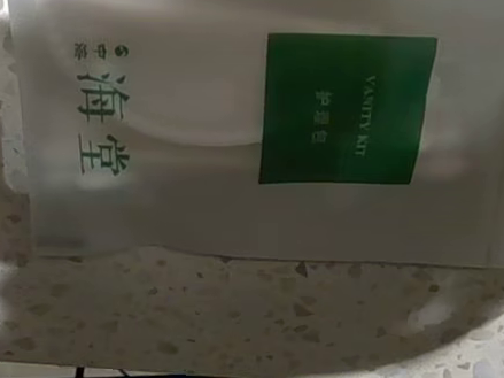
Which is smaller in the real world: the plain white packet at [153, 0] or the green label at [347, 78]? green label
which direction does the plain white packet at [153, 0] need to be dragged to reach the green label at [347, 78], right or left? right
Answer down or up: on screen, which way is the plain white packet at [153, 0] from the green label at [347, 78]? up
